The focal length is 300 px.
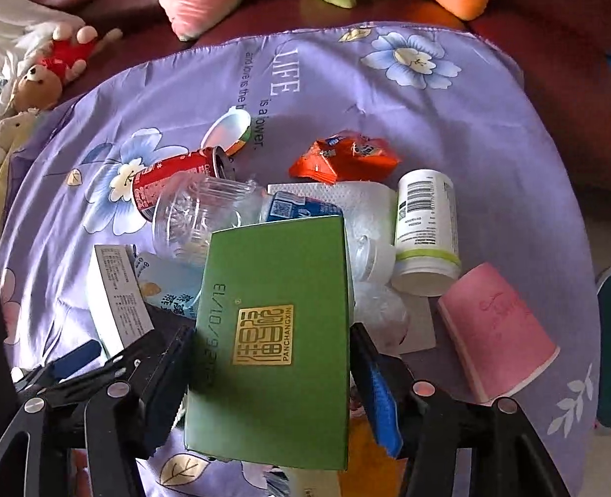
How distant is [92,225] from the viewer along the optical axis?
32.2 cm

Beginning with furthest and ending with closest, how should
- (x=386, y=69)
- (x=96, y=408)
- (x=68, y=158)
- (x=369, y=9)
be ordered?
(x=369, y=9) → (x=68, y=158) → (x=386, y=69) → (x=96, y=408)

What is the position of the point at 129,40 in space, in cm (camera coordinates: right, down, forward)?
(-55.7, -70.2, 70.8)

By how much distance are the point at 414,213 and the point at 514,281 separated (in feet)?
0.390

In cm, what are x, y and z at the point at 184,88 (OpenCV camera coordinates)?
(-17.6, -24.4, 38.8)

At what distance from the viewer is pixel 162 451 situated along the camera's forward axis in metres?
0.203

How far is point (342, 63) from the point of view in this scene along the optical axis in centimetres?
34.6

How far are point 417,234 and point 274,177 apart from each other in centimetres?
15.5

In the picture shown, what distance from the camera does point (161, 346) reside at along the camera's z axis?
181 millimetres

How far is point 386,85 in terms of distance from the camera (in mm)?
322

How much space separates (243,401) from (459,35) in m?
0.546

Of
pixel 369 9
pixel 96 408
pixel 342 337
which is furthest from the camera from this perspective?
pixel 369 9

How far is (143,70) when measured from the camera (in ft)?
1.386

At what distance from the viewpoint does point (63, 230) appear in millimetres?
334

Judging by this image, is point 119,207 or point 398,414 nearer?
point 398,414

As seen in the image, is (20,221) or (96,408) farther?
(20,221)

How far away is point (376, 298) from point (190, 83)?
40.8 cm

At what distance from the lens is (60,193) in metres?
0.364

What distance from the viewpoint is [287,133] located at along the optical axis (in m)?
0.317

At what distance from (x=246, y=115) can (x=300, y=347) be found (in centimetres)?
27.2

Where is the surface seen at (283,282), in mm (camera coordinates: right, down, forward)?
(-8, 13, 114)

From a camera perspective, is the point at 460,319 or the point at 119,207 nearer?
the point at 460,319

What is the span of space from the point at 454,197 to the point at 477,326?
0.106 m
